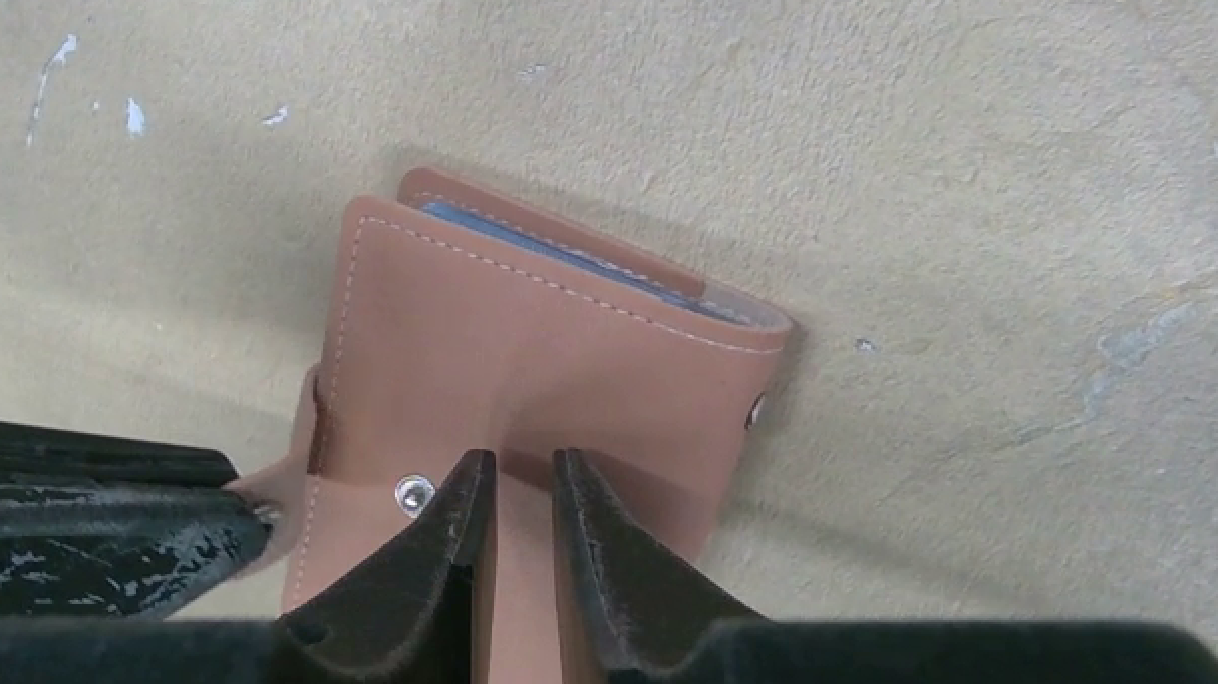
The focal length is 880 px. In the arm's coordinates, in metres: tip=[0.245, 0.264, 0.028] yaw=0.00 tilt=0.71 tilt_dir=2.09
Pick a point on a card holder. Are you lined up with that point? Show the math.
Card holder: pixel (530, 342)
Where the gripper would land if it went straight down: (538, 452)
Gap right in the image ≈ -0.001 m
Gap up in the image ≈ 0.020 m
Image right, in the arm's axes = (cos(yaw), sin(yaw)) = (cos(0.00), sin(0.00)) = (1.000, 0.000)
Image up, in the arm's axes = (-sin(yaw), cos(yaw)) = (0.000, 1.000)
Move = gap right × image right + gap up × image up = -0.001 × (1.000, 0.000) + 0.020 × (0.000, 1.000) = (-0.001, 0.020) m
Goal = tip + move = (0.245, 0.264) + (-0.001, 0.020) = (0.244, 0.284) m
Length of the move = √((-0.001)² + 0.020²) = 0.02002 m
Lined up (within 0.02 m)? 0.02002 ≥ 0.02, so no
